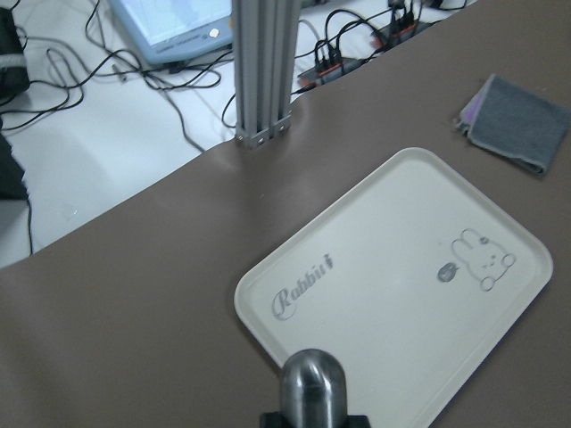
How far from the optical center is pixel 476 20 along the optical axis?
83.2 cm

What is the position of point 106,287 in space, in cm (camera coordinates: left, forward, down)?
(19.9, 46.1, 7.9)

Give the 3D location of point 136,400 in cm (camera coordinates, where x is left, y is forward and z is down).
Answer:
(14.3, 39.8, 17.7)

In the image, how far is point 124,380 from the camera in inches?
16.06

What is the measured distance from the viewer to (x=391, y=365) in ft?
1.428

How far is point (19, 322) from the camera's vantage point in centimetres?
43.2

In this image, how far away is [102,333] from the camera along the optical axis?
43.2cm

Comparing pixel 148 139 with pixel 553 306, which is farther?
pixel 148 139

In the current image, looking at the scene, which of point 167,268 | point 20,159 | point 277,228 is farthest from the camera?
point 20,159

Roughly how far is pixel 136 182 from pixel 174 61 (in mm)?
266

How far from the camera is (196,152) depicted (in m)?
0.701

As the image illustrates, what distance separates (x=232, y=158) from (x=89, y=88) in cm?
38.2

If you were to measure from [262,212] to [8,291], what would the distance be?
297 millimetres

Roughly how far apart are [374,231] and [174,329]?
0.880ft

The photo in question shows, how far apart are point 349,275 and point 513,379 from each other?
20.2 centimetres

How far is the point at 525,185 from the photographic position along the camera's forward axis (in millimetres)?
595

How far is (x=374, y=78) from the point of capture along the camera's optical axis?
27.78 inches

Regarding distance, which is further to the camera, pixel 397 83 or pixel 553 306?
pixel 397 83

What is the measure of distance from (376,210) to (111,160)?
442mm

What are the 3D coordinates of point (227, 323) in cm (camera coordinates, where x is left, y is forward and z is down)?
(6.2, 44.7, 11.5)

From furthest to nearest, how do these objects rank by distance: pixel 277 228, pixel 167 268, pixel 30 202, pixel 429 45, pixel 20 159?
pixel 429 45 > pixel 20 159 > pixel 30 202 > pixel 277 228 > pixel 167 268

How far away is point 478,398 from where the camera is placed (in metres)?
0.423

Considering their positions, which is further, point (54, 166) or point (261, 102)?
point (54, 166)
